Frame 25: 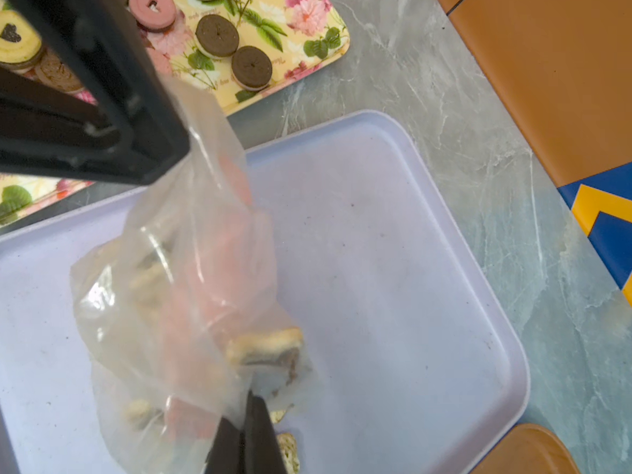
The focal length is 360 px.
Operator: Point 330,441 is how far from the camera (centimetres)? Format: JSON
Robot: {"estimate_cm": 22.0}
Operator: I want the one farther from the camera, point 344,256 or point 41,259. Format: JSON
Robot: {"estimate": "point 344,256"}
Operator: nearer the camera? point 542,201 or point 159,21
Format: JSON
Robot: {"estimate": "point 159,21"}
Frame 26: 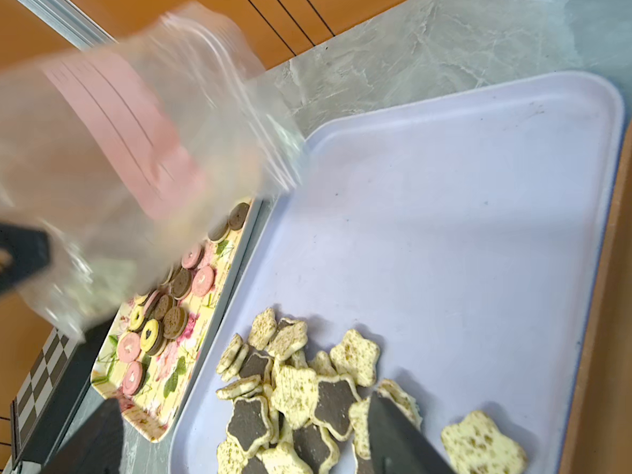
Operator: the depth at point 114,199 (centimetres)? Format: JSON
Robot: {"estimate_cm": 15.1}
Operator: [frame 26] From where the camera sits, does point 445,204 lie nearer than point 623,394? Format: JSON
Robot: {"estimate": false}
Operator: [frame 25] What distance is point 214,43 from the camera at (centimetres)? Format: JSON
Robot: {"estimate_cm": 23.1}
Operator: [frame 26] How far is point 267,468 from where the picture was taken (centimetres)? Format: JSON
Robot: {"estimate_cm": 20.9}
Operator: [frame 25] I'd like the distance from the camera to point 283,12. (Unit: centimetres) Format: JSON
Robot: {"estimate_cm": 28.0}
